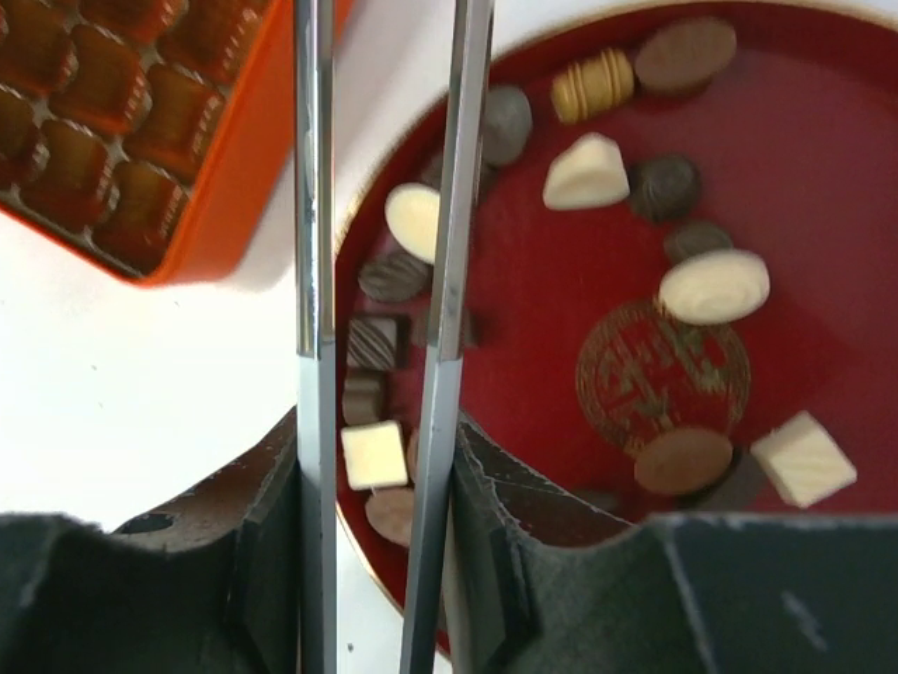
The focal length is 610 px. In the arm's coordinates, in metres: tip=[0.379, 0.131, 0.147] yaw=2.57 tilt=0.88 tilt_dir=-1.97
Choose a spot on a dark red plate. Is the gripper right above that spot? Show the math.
Dark red plate: pixel (829, 132)
Spot straight below the gripper: (441, 368)
Error right in the image ≈ 0.157 m
Error up in the image ≈ 0.098 m
Image right, in the arm's axes = (cos(yaw), sin(yaw)) = (cos(2.57), sin(2.57)) = (-0.841, 0.541)
Image up, in the arm's axes = (-sin(yaw), cos(yaw)) = (-0.541, -0.841)
Move = error right × image right + error up × image up = 0.157 × (-0.841, 0.541) + 0.098 × (-0.541, -0.841) = (-0.185, 0.003) m
New position = tip + move = (0.379, 0.131) + (-0.185, 0.003) = (0.194, 0.134) m
Length of the move = √((-0.185)² + 0.003²) = 0.185 m
Lined up (within 0.02 m)? 0.185 ≥ 0.02, so no
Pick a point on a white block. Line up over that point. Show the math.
White block: pixel (808, 469)
Spot straight below the gripper: (441, 368)
Error right in the image ≈ 0.146 m
Error up in the image ≈ -0.036 m
Image right, in the arm's axes = (cos(yaw), sin(yaw)) = (cos(2.57), sin(2.57)) = (-0.841, 0.541)
Image up, in the arm's axes = (-sin(yaw), cos(yaw)) = (-0.541, -0.841)
Move = error right × image right + error up × image up = 0.146 × (-0.841, 0.541) + (-0.036) × (-0.541, -0.841) = (-0.103, 0.109) m
New position = tip + move = (0.379, 0.131) + (-0.103, 0.109) = (0.276, 0.240) m
Length of the move = √((-0.103)² + 0.109²) = 0.150 m
Lined up before the move (within 0.02 m)? 0.150 ≥ 0.02, so no
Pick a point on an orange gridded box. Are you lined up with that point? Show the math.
Orange gridded box: pixel (98, 111)
Spot straight below the gripper: (441, 368)
Error right in the image ≈ -0.159 m
Error up in the image ≈ 0.122 m
Image right, in the arm's axes = (cos(yaw), sin(yaw)) = (cos(2.57), sin(2.57)) = (-0.841, 0.541)
Image up, in the arm's axes = (-sin(yaw), cos(yaw)) = (-0.541, -0.841)
Move = error right × image right + error up × image up = -0.159 × (-0.841, 0.541) + 0.122 × (-0.541, -0.841) = (0.068, -0.189) m
New position = tip + move = (0.379, 0.131) + (0.068, -0.189) = (0.447, -0.058) m
Length of the move = √(0.068² + (-0.189)²) = 0.201 m
Lined up (within 0.02 m)? 0.201 ≥ 0.02, so no
